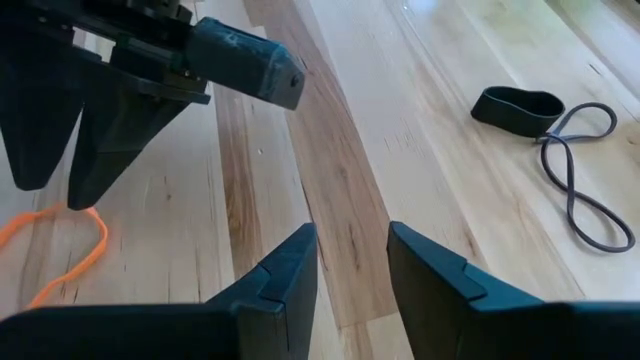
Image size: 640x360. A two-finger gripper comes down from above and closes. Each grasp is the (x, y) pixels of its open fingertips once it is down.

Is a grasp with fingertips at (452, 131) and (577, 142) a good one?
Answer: No

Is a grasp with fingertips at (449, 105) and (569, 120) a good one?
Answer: Yes

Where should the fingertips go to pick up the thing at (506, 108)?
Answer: [[495, 79], [530, 163]]

